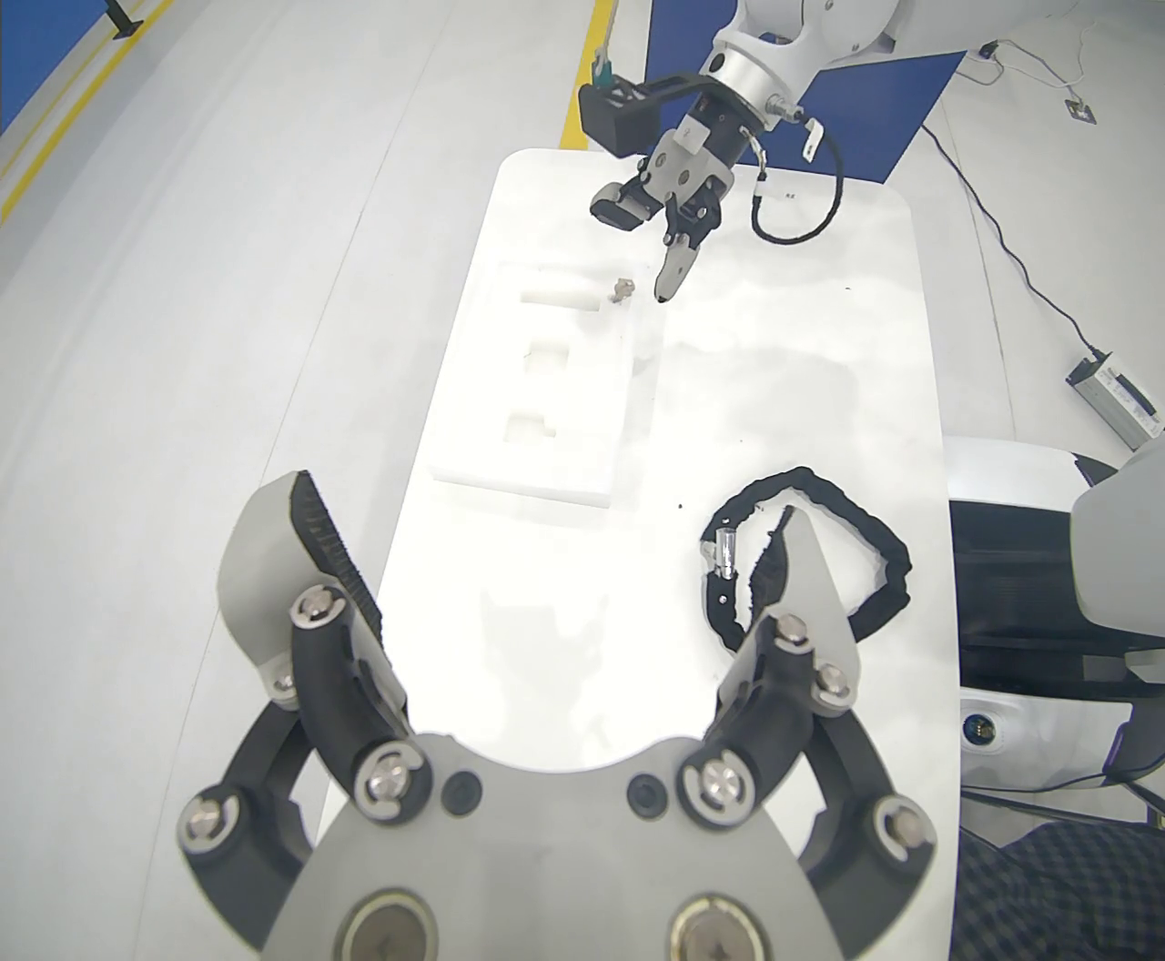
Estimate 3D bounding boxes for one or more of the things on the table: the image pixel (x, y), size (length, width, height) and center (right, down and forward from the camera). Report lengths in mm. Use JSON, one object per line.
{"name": "white foam tray", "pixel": [541, 366], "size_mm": [317, 206, 42], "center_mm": [-44, -135, 509]}

